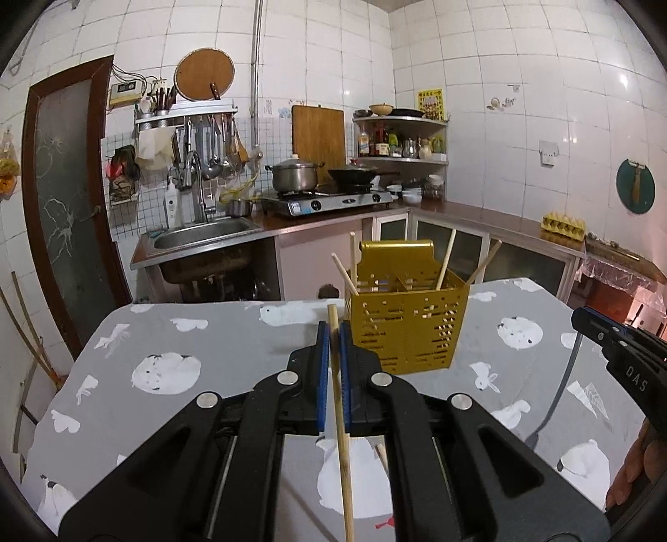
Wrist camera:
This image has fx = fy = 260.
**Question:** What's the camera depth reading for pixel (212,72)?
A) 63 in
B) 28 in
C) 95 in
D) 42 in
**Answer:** D)

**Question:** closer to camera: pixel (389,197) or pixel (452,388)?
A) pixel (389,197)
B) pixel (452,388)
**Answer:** B)

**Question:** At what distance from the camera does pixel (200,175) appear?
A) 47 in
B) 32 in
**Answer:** A)

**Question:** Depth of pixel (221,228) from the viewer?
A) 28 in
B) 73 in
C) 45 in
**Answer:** C)

